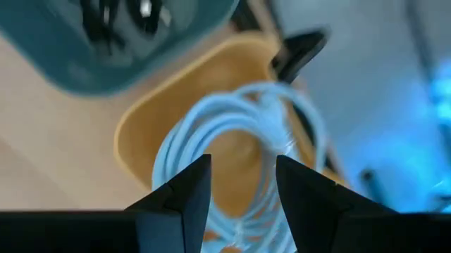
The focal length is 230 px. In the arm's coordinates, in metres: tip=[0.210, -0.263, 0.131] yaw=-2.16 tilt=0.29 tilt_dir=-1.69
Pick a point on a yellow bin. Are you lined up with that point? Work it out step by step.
Yellow bin: at (234, 66)
Where the gripper would land: (216, 131)
Gap right in the picture ≈ 0.030 m
Gap up in the picture ≈ 0.048 m
Picture right, in the arm's axes = (cos(yaw), sin(yaw)) = (cos(-2.16), sin(-2.16)) = (-0.556, -0.831)
Picture up, in the arm's axes = (-sin(yaw), cos(yaw)) = (0.831, -0.556)
Move = gap right * picture right + gap up * picture up = 0.030 * (-0.556, -0.831) + 0.048 * (0.831, -0.556) = (0.023, -0.052) m
Goal = tip + move = (0.210, -0.263) + (0.023, -0.052) = (0.233, -0.315) m
Length of the move = sqrt(0.023^2 + (-0.052)^2) = 0.057 m
Lined up (within 0.02 m)? 0.057 >= 0.02, so no
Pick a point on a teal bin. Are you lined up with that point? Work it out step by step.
Teal bin: at (36, 29)
Where the gripper would land: (216, 131)
Gap right in the picture ≈ -0.119 m
Gap up in the picture ≈ 0.071 m
Picture right, in the arm's axes = (cos(yaw), sin(yaw)) = (cos(-2.16), sin(-2.16)) = (-0.556, -0.831)
Picture up, in the arm's axes = (-sin(yaw), cos(yaw)) = (0.831, -0.556)
Move = gap right * picture right + gap up * picture up = -0.119 * (-0.556, -0.831) + 0.071 * (0.831, -0.556) = (0.125, 0.059) m
Goal = tip + move = (0.210, -0.263) + (0.125, 0.059) = (0.335, -0.204) m
Length of the move = sqrt(0.125^2 + 0.059^2) = 0.138 m
Lined up (within 0.02 m)? 0.138 >= 0.02, so no
